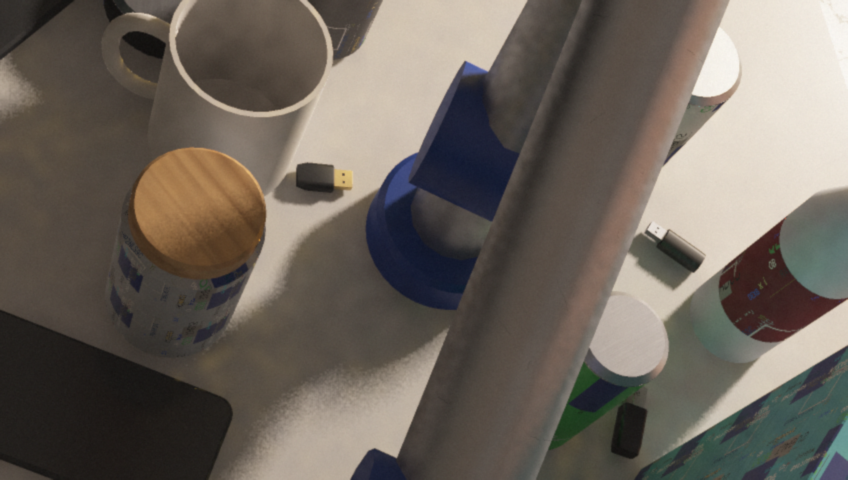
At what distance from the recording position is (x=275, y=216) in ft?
2.721

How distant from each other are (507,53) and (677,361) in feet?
0.891

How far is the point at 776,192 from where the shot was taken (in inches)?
37.24

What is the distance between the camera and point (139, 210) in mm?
665

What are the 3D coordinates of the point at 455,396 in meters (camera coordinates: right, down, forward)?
(0.013, 0.062, 0.542)

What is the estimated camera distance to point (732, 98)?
0.969 meters

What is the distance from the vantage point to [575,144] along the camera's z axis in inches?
21.19

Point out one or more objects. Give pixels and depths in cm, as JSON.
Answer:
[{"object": "jar", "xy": [184, 251], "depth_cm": 66.3}]

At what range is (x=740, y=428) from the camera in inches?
27.15

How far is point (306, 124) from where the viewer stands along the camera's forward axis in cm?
77.8

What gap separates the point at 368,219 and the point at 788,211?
1.006ft

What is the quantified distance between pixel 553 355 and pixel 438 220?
0.254 m

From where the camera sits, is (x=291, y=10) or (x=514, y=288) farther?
(x=291, y=10)

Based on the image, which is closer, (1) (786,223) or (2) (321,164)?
(1) (786,223)

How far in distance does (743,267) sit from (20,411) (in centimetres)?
42.8

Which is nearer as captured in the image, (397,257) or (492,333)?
(492,333)

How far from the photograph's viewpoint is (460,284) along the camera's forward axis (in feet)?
2.646

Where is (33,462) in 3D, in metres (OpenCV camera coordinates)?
(-0.207, 0.118, 0.722)
